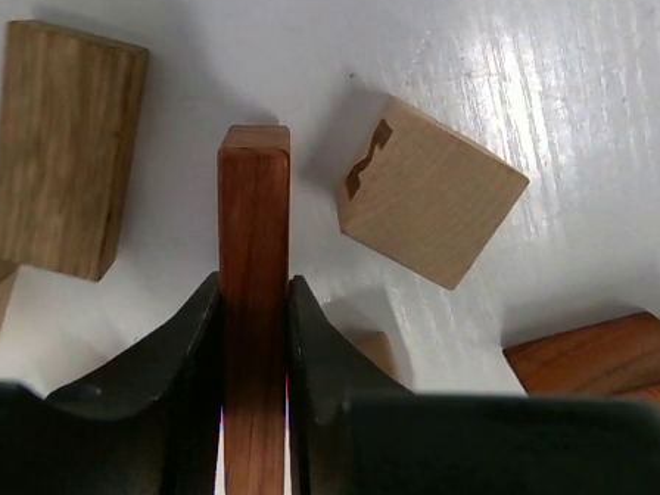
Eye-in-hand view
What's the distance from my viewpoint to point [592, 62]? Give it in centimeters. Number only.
14.2
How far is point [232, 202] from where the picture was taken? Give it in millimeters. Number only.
117
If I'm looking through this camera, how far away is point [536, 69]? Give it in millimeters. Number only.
142
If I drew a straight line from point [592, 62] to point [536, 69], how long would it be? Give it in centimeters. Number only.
1.3
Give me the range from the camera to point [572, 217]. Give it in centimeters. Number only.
15.8
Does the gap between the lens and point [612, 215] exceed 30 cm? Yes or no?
No
